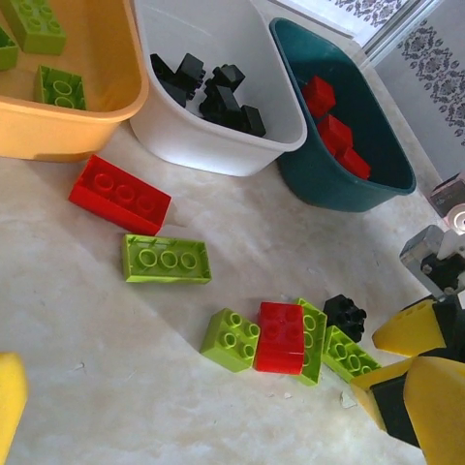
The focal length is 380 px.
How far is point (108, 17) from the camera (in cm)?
31.4
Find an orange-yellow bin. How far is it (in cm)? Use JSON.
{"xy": [0, 121], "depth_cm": 21.2}
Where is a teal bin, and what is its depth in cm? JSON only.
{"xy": [310, 170], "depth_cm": 37.5}
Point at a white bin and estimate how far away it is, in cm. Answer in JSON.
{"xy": [220, 31], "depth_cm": 45.2}
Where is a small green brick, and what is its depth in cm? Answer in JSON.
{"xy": [345, 357], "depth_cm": 30.8}
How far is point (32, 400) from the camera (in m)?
0.20
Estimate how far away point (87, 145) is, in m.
0.26
